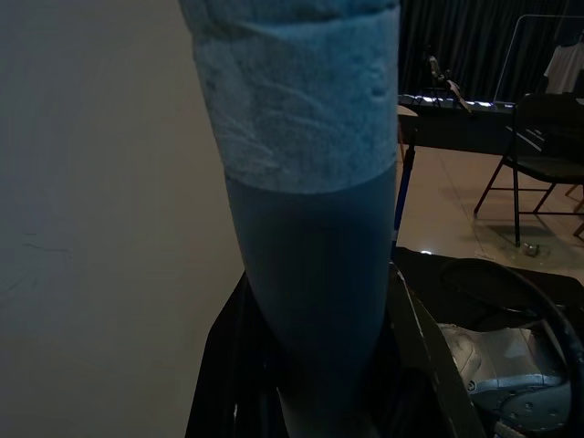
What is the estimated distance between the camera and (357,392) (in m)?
0.072

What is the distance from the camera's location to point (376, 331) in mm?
66

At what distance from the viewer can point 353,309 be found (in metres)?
0.061

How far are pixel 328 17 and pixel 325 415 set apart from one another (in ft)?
0.235

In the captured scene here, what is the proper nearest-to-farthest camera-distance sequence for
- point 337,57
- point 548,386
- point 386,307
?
point 337,57 < point 386,307 < point 548,386

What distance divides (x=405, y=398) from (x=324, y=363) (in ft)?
0.049

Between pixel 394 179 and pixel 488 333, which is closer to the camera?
pixel 394 179

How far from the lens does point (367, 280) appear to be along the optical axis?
5.9cm

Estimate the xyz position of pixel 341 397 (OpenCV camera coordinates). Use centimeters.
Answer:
(0.9, 3.5, 7.2)

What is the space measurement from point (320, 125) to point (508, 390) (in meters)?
0.252

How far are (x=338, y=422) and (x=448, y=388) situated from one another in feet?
0.090

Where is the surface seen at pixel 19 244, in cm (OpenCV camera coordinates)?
(-20.5, 2.0, 27.3)

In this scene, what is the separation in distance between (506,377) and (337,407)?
0.703ft

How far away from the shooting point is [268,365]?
7.0 centimetres

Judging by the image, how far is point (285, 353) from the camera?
0.068m

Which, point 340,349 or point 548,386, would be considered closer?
point 340,349

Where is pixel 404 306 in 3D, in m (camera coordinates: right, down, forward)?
(0.021, 0.017, 0.070)

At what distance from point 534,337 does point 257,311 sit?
0.836 feet

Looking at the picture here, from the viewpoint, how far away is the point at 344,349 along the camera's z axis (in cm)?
6.5

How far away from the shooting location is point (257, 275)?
6.2 cm

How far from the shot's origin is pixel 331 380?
0.069m

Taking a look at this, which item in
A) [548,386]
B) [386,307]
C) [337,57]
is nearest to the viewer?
[337,57]

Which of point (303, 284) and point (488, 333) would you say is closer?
point (303, 284)
